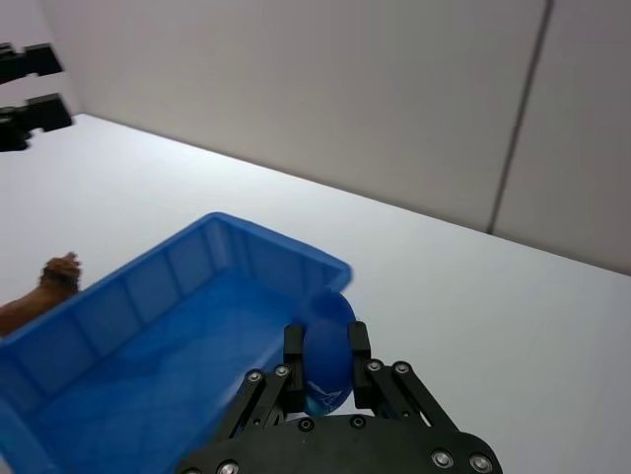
What is the distance between the camera and the spot at (217, 282)?
A. 0.691 metres
B. 0.425 metres
Answer: B
Could you estimate how far the spot at (299, 131) is from the camera?
A. 0.589 metres
B. 0.894 metres
C. 1.358 metres
D. 0.388 metres
Answer: A
The spot at (124, 259) — depth?
A. 0.480 metres
B. 0.799 metres
Answer: A
Give me the depth of the spot at (440, 84).
A. 0.209 metres
B. 0.433 metres
Answer: B
Can you tell how far the spot at (127, 69) is from the camera?
A. 0.759 metres
B. 0.334 metres
C. 0.503 metres
D. 1.144 metres
Answer: A
How far off is the spot at (316, 209) from whoever took this picture?
A. 0.545 metres
B. 2.314 metres
C. 0.265 metres
D. 1.123 metres
Answer: A
The spot at (587, 187) is how far from the camera?
A. 0.396 metres
B. 0.813 metres
C. 0.568 metres
Answer: A
